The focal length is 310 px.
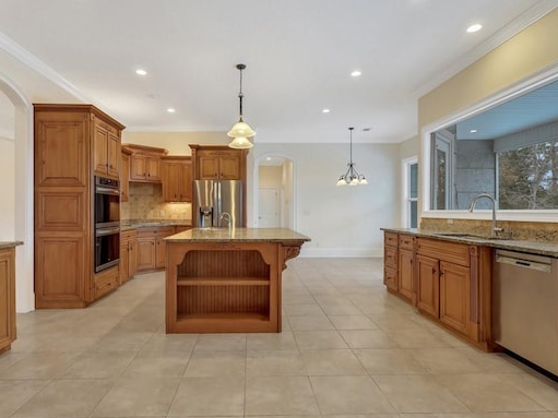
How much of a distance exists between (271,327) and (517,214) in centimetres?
256

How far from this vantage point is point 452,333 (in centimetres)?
303

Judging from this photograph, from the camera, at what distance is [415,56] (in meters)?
3.60

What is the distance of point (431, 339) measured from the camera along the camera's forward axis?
289 centimetres

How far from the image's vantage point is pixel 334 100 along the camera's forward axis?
5015mm

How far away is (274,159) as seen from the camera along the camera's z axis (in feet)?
30.2

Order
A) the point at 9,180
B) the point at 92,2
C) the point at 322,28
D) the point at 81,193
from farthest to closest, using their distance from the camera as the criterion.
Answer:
1. the point at 9,180
2. the point at 81,193
3. the point at 322,28
4. the point at 92,2

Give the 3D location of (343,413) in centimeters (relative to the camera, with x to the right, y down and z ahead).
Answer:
(37, 119, 178)

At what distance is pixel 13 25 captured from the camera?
2729 millimetres

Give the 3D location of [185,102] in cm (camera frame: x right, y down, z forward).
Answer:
(-152, -171, 482)

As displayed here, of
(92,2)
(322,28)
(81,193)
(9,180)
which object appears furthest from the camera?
(9,180)

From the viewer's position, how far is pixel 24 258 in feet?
11.0

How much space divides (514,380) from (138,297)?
3990mm

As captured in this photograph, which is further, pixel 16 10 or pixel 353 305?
pixel 353 305

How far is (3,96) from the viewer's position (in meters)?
4.47

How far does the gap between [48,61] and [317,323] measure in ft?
14.0

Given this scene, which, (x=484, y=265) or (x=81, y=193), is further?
(x=81, y=193)

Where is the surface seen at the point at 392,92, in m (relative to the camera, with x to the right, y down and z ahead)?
(1.65, -1.72, 4.68)

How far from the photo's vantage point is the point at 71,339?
2.64 metres

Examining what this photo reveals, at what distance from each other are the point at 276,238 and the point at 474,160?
9.22 ft

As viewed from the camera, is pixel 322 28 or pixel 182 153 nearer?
pixel 322 28

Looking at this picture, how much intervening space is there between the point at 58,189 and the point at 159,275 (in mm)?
2379

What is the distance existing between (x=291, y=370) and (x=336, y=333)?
34.3 inches
